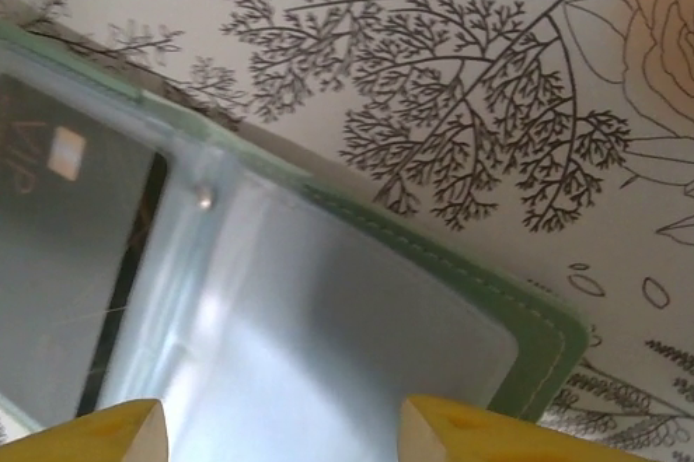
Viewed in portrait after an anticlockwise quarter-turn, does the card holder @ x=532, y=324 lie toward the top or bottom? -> top
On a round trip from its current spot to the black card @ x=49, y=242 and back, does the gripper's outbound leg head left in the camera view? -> yes
